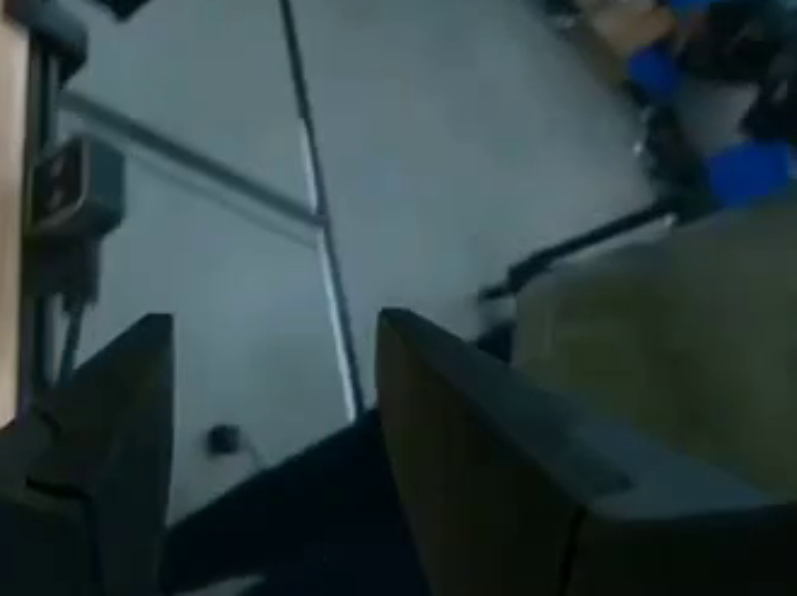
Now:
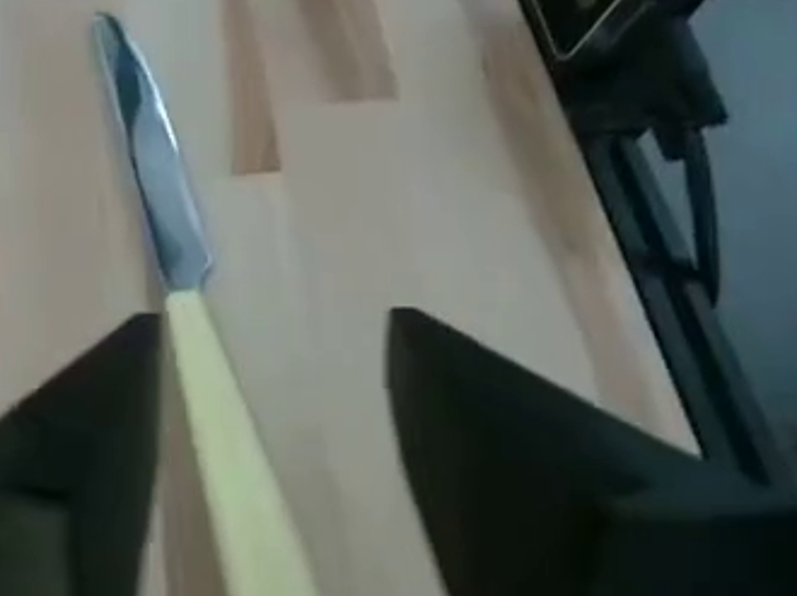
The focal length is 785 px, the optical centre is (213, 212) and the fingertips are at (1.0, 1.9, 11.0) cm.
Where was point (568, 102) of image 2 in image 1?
[24, 259]
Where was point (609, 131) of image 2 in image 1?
[40, 288]
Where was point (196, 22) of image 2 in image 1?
out of view
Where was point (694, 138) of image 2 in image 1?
[78, 307]
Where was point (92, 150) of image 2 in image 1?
out of view
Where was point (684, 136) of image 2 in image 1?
[74, 304]
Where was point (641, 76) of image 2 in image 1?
[66, 259]
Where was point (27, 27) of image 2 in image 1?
out of view
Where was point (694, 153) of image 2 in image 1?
[75, 316]
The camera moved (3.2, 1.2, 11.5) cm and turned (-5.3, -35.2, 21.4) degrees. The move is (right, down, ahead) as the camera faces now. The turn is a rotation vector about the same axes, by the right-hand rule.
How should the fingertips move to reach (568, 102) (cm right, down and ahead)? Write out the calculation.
Match in image 1: (24, 259)
Lens distortion: small
With the camera's turn undone = (24, 259) rotated by (5.3, 35.2, -21.4) degrees = (531, 160)
Shift in y = 160 - 102 = 58 px
Pixels from centre = 160 - 212 = -52 px
Depth = (focal length * move down - pixels from centre * move ahead) / shift = (785 * 1.2 - (-52) * 11.5) / 58 = (942 - (-598)) / 58 = 1540 / 58 = 26.6 cm
Right of the camera = (x - centre x) * depth / focal length = (568 - 213) * 26.6 / 785 = 12.0 cm
Down from the camera = (y - centre y) * depth / focal length = (102 - 212) * 26.6 / 785 = -3.7 cm
Offset = (right, down, depth) - fingertips = (12.0, -3.7, 26.6) - (1.0, 1.9, 11.0) = (11.0, -5.6, 15.6) cm
Between the fingers? no
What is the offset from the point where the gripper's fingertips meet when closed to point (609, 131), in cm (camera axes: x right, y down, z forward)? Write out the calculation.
Match in image 1: (40, 288)
Lens distortion: too large to triangulate
Estimated depth: about 25.0 cm
Right of the camera = (x - centre x) * depth / focal length = (609 - 213) * 25.0 / 785 = 12.6 cm
Down from the camera = (y - centre y) * depth / focal length = (131 - 212) * 25.0 / 785 = -2.6 cm
Offset = (right, down, depth) - fingertips = (12.6, -2.6, 25.0) - (1.0, 1.9, 11.0) = (11.6, -4.5, 14.0) cm
Between the fingers? no
